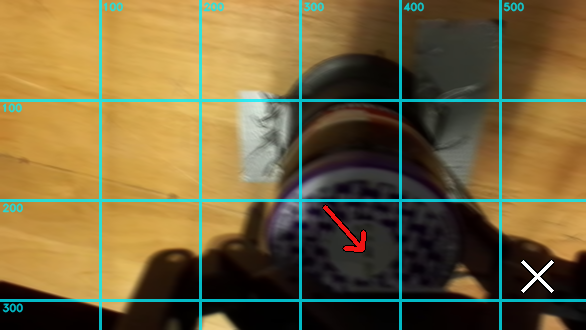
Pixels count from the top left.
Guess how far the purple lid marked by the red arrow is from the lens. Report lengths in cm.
It's roughly 11.2 cm from the lens.
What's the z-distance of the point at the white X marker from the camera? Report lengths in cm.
Roughly 9.3 cm from the viewpoint.
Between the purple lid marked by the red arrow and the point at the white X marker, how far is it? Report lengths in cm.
It's about 4.9 cm.
